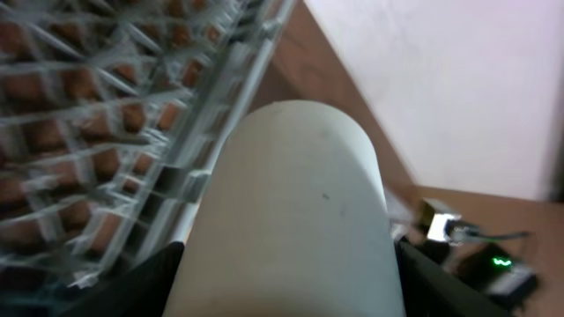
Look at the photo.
Query: Say which is more distant from the camera: pixel column 4, row 84 or pixel column 263, row 195.
Result: pixel column 4, row 84
Query: how far away is pixel column 6, row 253 from the camera in this shot
(Unit: metres)
Result: ~0.227 m
Query: Is pixel column 214, row 197 more than 0.047 m from where the picture was taken? Reply YES or NO.
Result: YES
Query: What's the camera depth reading for pixel column 530, row 86 (metres)?
Result: ~0.516 m
Query: What's the depth of pixel column 402, row 291 in this frame (metres)?
Result: ~0.081 m
Query: What distance is pixel column 337, row 27 from the camera at (metres)?
Result: ~0.538 m
Query: Tell me how far it is between pixel column 263, row 195 and pixel column 6, row 253. (Unit: metres)
Result: ~0.271 m
